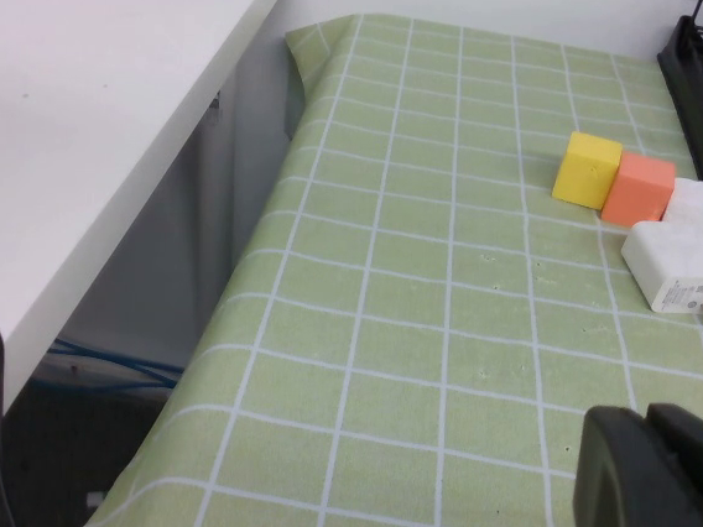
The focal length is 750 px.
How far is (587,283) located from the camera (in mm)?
461

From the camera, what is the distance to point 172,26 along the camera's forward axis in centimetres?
65.1

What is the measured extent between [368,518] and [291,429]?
0.056 m

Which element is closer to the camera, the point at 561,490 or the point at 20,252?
the point at 561,490

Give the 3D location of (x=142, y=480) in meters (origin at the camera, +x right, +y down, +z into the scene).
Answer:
(-0.094, 0.098, 0.337)

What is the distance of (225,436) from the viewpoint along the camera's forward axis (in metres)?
0.342

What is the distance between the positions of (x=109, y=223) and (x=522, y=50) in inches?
18.20

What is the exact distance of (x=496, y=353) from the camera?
40.5cm

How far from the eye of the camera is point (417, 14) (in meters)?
0.767

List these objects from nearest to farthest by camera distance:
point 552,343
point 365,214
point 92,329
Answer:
point 552,343 → point 365,214 → point 92,329

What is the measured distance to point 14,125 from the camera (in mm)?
499

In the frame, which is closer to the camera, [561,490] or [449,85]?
[561,490]

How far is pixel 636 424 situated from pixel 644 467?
0.013 metres

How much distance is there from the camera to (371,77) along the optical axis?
65.1cm

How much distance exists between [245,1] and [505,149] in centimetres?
29.9

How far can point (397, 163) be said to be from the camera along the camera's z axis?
0.545 m

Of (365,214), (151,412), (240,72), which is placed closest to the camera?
(365,214)

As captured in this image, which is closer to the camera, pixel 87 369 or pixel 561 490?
pixel 561 490

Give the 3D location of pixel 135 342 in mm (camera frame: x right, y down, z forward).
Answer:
(-348, 127, 1206)

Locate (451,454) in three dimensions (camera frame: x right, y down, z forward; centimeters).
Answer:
(4.6, 8.9, 34.9)

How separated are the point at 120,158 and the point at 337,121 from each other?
17.7 centimetres

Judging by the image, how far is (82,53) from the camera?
59.4 cm

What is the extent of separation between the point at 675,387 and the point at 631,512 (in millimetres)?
351
